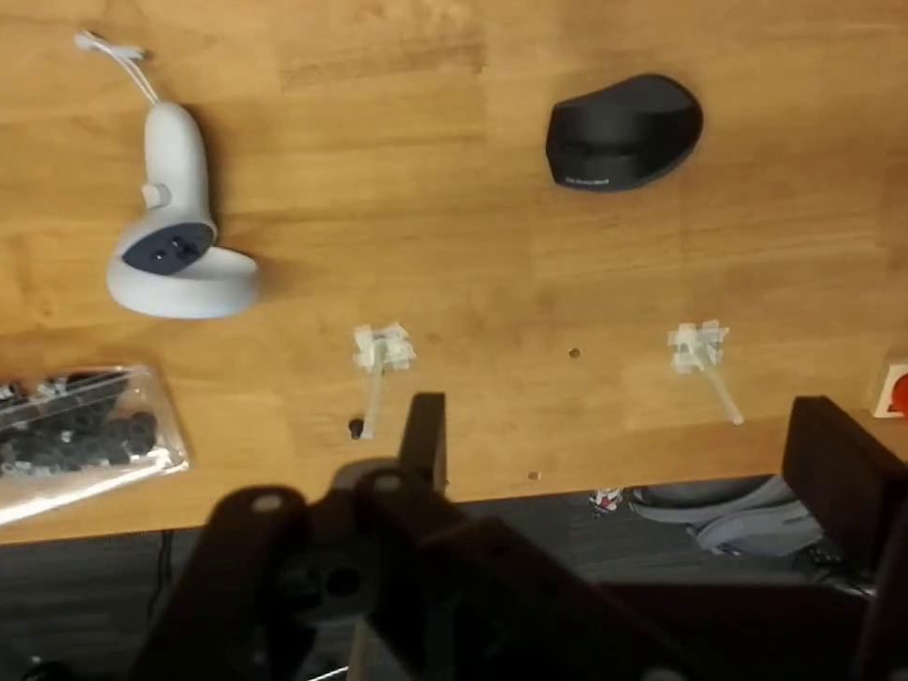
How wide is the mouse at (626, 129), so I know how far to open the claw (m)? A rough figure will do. It's about 0.07 metres across.
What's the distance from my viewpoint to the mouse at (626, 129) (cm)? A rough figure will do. I'd estimate 44 centimetres.
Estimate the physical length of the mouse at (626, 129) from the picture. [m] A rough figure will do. Roughly 0.10 metres at its longest.
